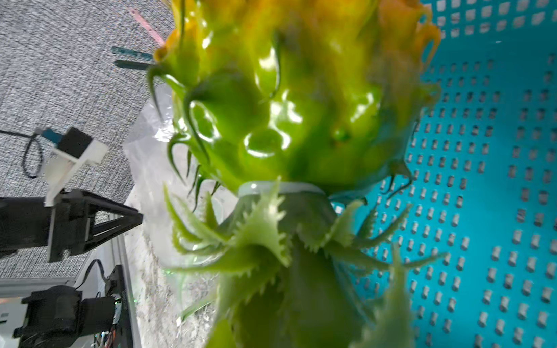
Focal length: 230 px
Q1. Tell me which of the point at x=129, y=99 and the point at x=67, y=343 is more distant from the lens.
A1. That's the point at x=129, y=99.

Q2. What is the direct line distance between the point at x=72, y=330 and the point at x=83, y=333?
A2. roughly 3.2 centimeters

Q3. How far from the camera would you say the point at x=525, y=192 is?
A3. That's 16.5 centimeters.

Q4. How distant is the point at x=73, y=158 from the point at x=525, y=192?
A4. Roughly 45.8 centimeters.

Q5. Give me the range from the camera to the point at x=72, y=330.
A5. The point at x=72, y=330 sits about 42.5 centimeters away.

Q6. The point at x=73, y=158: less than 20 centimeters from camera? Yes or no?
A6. no

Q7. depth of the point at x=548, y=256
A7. The depth is 15.1 centimeters.

